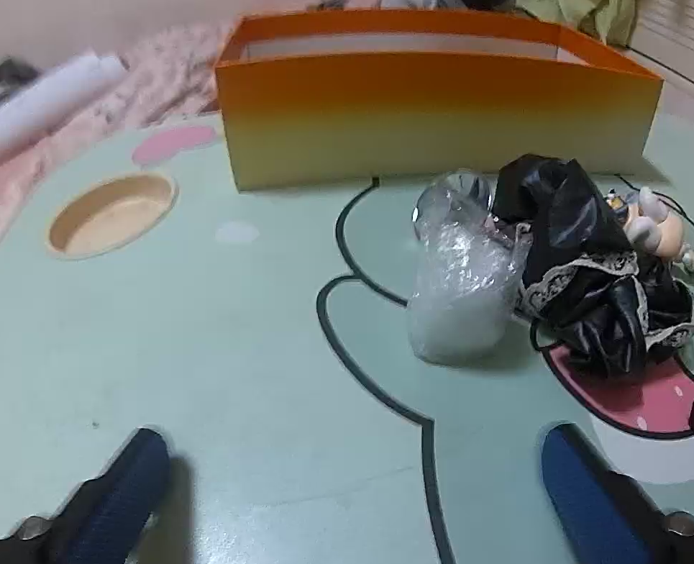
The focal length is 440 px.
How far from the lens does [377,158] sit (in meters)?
0.210

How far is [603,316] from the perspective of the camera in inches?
4.50

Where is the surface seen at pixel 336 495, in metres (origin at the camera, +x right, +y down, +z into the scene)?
(-0.003, 0.055, 0.105)

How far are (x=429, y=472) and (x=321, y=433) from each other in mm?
32

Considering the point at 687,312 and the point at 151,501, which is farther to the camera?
the point at 687,312

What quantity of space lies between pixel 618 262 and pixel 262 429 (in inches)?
4.65

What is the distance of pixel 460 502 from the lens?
0.334 feet

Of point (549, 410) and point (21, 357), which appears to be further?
point (21, 357)

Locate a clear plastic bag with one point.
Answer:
(461, 283)

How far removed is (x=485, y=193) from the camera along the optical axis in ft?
0.472

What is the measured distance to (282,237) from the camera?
18.7 centimetres

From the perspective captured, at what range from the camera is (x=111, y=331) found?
5.97 inches

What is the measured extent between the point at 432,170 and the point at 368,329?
0.107m

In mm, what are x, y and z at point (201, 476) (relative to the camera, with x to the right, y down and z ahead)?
(-41, 53, 110)

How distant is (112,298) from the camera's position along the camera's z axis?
0.165 metres

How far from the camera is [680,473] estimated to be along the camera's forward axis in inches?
3.81

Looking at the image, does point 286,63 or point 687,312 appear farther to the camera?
point 286,63

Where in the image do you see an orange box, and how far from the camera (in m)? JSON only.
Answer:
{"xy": [438, 126], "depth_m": 0.197}

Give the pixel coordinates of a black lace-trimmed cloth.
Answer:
(592, 283)

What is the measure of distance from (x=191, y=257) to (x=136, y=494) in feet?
0.375
